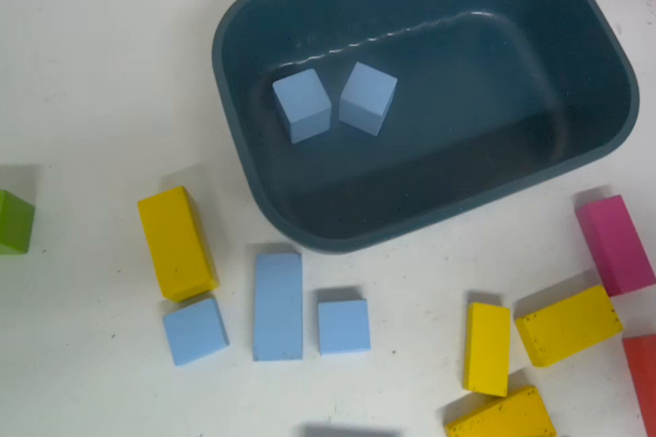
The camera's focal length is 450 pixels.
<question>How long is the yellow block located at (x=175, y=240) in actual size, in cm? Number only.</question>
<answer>6.1</answer>
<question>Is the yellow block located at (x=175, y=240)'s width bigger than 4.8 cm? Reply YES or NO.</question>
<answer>NO</answer>
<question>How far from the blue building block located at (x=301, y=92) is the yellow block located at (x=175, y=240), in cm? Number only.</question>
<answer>11.6</answer>
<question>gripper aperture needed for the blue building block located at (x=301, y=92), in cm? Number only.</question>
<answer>3.3</answer>
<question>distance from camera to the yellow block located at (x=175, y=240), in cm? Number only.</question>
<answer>26.3</answer>
